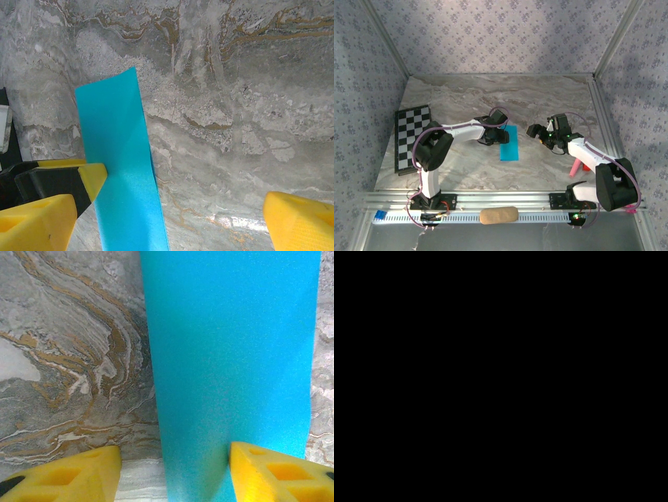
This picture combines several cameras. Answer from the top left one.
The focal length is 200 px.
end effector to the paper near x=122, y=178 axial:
4.1 in.
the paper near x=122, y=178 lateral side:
Left.
